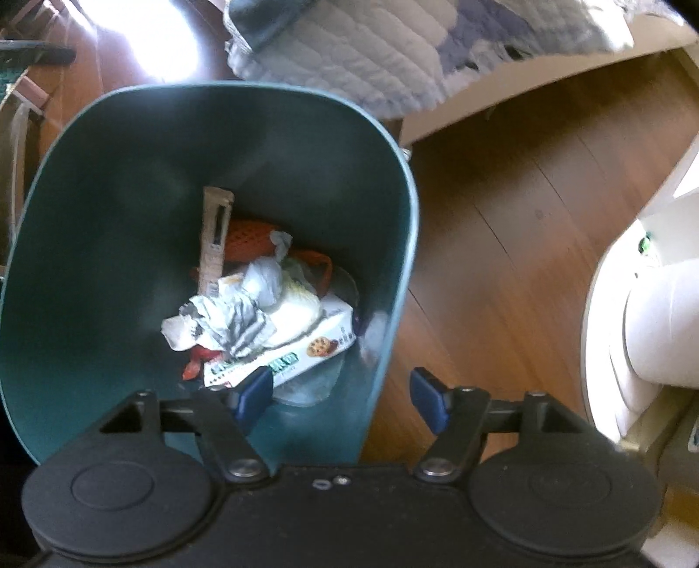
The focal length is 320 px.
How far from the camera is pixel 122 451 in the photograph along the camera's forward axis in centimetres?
5.2

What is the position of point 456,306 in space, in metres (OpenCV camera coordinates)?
(0.112, 0.010, 0.306)

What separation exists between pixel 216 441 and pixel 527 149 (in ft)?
1.36

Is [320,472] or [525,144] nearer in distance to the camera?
[320,472]

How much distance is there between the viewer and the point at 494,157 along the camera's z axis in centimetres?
31.7

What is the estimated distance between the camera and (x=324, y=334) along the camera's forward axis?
0.862ft

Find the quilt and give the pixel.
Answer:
(371, 47)

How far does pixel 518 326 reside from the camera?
0.996 feet

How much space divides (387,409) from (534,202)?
11.00 inches

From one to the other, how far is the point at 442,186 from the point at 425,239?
0.06 m

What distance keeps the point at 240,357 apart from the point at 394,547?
0.24m

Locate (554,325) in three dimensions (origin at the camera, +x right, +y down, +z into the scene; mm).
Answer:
(233, 32, 300)

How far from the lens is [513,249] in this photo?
0.31 m

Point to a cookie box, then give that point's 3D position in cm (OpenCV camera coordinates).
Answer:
[305, 349], at (-3.0, 4.4, 26.0)

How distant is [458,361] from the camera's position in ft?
0.99

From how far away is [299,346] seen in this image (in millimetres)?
259

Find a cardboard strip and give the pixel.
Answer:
(214, 236)

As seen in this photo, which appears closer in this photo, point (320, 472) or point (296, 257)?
point (320, 472)

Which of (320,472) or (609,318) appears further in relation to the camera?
(609,318)

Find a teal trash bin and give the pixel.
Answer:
(109, 209)

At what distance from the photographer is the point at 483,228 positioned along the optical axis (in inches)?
12.25
